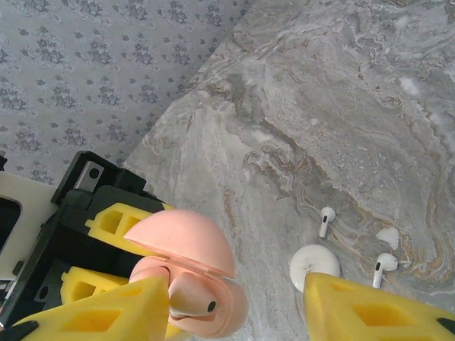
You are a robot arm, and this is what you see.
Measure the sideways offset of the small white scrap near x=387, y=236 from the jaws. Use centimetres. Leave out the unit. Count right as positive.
14.5
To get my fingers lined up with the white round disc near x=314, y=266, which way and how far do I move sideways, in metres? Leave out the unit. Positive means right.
0.078
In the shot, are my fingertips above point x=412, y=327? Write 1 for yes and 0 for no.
1
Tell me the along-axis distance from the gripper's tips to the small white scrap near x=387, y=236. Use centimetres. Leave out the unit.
15.7
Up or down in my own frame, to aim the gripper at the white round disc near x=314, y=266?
down
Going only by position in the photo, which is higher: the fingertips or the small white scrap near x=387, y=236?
the small white scrap near x=387, y=236
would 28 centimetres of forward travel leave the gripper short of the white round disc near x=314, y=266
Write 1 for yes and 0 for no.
0
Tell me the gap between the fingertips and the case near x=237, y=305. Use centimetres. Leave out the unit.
1.3
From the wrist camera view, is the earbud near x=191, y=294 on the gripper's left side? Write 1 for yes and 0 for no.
1
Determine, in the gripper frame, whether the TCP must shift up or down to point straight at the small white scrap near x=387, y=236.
down
